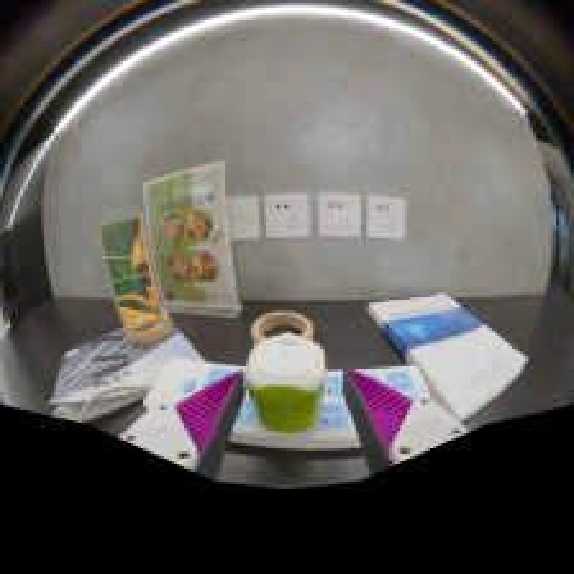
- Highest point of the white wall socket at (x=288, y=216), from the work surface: 0.22 m.
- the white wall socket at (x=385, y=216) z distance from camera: 0.42 m.
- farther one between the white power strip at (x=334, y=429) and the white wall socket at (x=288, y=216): The white wall socket.
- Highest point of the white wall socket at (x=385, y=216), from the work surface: 0.22 m.
